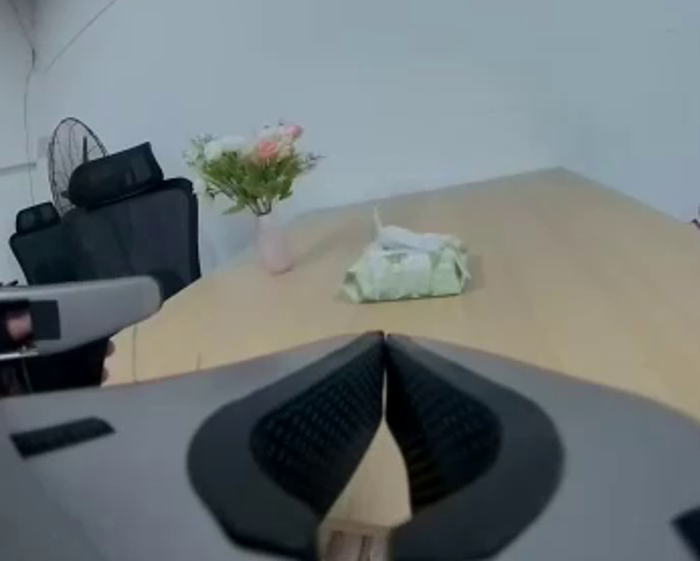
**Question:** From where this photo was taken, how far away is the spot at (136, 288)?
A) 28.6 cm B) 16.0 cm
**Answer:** B) 16.0 cm

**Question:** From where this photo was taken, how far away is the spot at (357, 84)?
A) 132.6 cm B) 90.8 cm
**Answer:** B) 90.8 cm

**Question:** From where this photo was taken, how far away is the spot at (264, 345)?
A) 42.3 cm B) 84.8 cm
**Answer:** A) 42.3 cm

